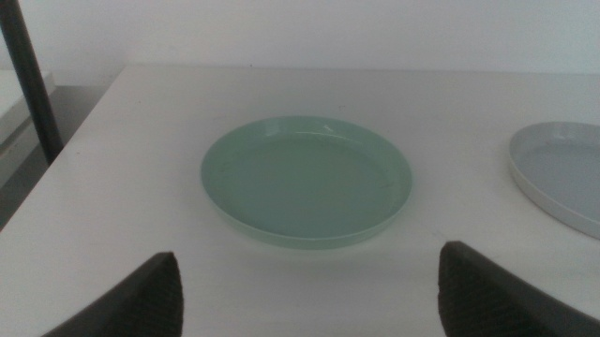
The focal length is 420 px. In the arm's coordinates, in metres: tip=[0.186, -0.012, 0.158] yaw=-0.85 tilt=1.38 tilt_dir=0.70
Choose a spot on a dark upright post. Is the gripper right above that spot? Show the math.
Dark upright post: at (28, 79)
Where the gripper would land: below the image
Offset right in the image ≈ -0.229 m
Offset up in the image ≈ 0.269 m
Image right, in the arm's axes = (cos(yaw), sin(yaw)) = (cos(-0.85), sin(-0.85)) = (0.660, -0.751)
Image up, in the arm's axes = (-sin(yaw), cos(yaw)) = (0.751, 0.660)
Move = offset right * image right + offset up * image up = -0.229 * (0.660, -0.751) + 0.269 * (0.751, 0.660) = (0.051, 0.350) m
New position = tip + move = (0.186, -0.012) + (0.051, 0.350) = (0.237, 0.338) m
Distance to move = sqrt(0.051^2 + 0.350^2) = 0.354 m
Lined up (within 0.02 m)? 0.354 >= 0.02, so no
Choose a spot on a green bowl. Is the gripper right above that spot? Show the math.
Green bowl: at (307, 178)
Where the gripper would land: below the image
Offset right in the image ≈ 0.013 m
Offset up in the image ≈ 0.233 m
Image right, in the arm's axes = (cos(yaw), sin(yaw)) = (cos(-0.85), sin(-0.85)) = (0.660, -0.751)
Image up, in the arm's axes = (-sin(yaw), cos(yaw)) = (0.751, 0.660)
Move = offset right * image right + offset up * image up = 0.013 * (0.660, -0.751) + 0.233 * (0.751, 0.660) = (0.184, 0.144) m
New position = tip + move = (0.186, -0.012) + (0.184, 0.144) = (0.370, 0.132) m
Distance to move = sqrt(0.184^2 + 0.144^2) = 0.234 m
Lined up (within 0.02 m)? 0.234 >= 0.02, so no
